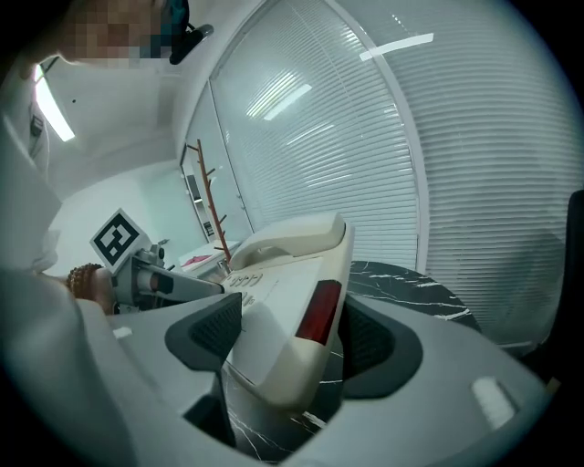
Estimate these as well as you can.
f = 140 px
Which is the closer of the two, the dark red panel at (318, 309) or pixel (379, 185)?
The dark red panel at (318, 309)

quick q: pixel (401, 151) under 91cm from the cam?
Yes

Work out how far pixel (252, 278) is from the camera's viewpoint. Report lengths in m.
0.112m

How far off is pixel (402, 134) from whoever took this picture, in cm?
33.9cm

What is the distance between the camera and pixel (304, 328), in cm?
5.8cm

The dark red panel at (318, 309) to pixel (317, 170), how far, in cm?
64.8cm

